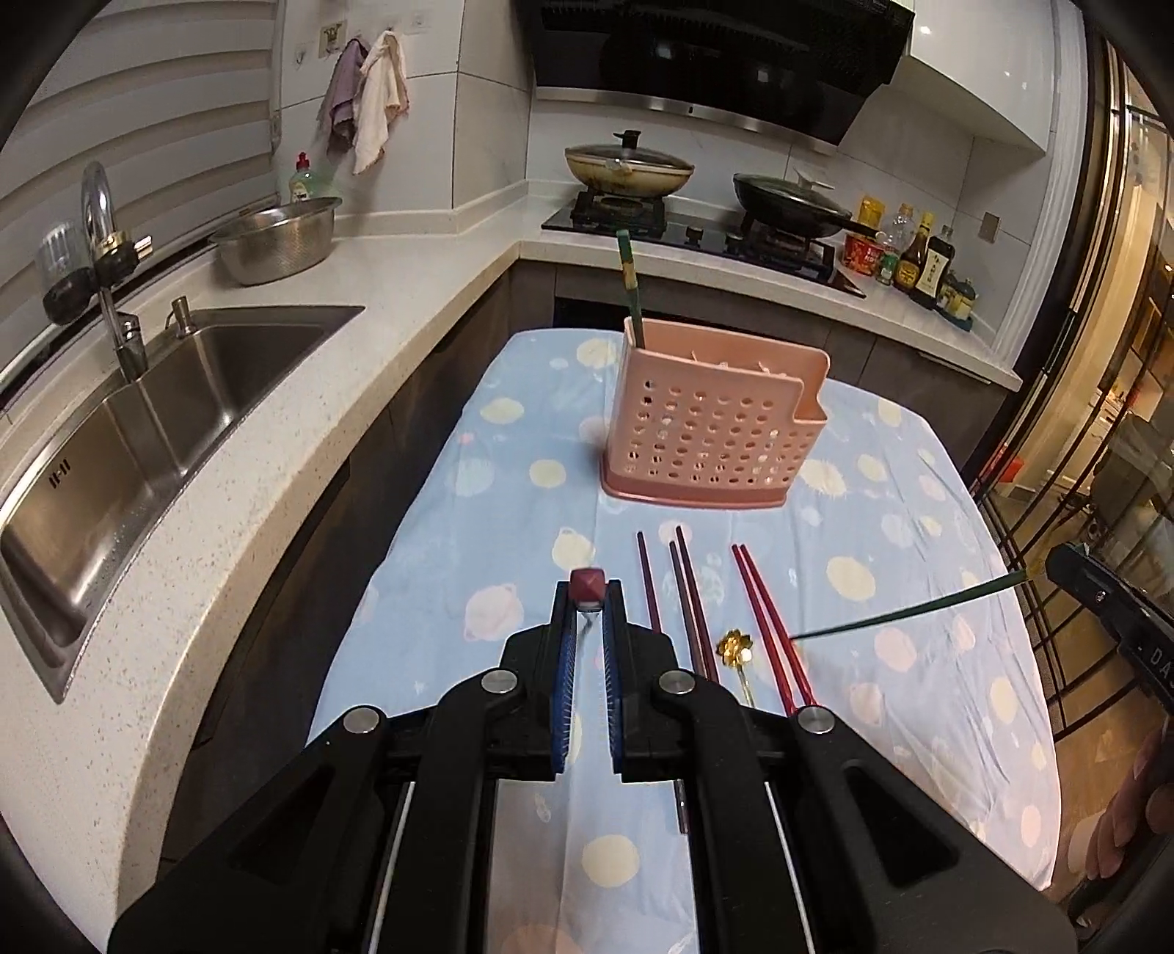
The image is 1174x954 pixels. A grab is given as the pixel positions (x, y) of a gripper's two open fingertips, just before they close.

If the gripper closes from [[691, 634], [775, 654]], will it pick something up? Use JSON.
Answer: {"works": true}

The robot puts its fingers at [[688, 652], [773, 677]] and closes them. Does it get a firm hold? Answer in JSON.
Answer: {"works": false, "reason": "slips"}

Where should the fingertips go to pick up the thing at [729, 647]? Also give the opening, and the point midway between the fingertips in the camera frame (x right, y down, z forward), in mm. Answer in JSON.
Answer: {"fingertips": [[711, 665], [752, 627]], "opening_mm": 49, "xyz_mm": [106, 124, 303]}

